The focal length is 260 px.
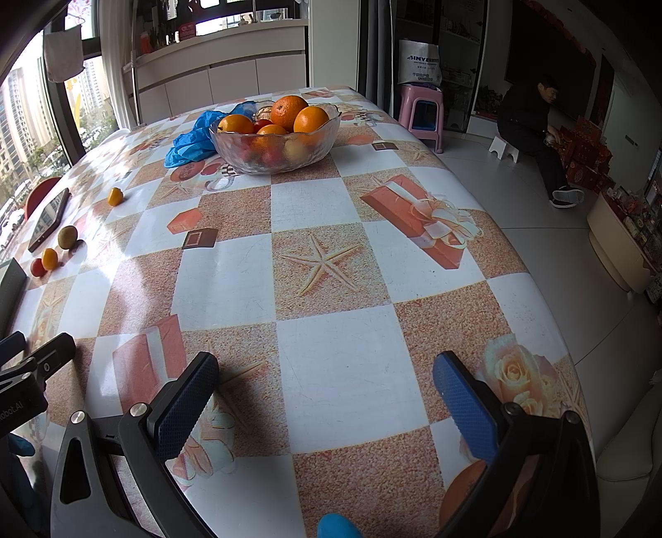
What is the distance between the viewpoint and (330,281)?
141 millimetres

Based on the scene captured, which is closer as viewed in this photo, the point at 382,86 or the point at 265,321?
the point at 265,321

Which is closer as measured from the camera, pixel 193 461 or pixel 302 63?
pixel 193 461

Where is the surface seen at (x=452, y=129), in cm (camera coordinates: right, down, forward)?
(108.1, -129.7, 166.7)

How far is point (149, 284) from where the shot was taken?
0.454 feet

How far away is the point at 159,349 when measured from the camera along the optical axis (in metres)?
0.114

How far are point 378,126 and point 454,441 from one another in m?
0.334

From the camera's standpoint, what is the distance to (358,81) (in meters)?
1.095

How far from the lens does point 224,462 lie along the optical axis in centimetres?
8.3

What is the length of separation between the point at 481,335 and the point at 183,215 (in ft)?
0.741

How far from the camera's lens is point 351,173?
0.210 meters

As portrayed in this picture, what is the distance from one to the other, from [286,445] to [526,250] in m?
1.321

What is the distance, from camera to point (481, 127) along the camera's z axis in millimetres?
1608

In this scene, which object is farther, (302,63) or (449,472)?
(302,63)

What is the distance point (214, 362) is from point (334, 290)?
0.072 metres

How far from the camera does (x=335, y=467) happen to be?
85 mm

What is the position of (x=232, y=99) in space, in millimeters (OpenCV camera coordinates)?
(-546, -1087, 1146)

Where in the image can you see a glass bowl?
(248, 159)
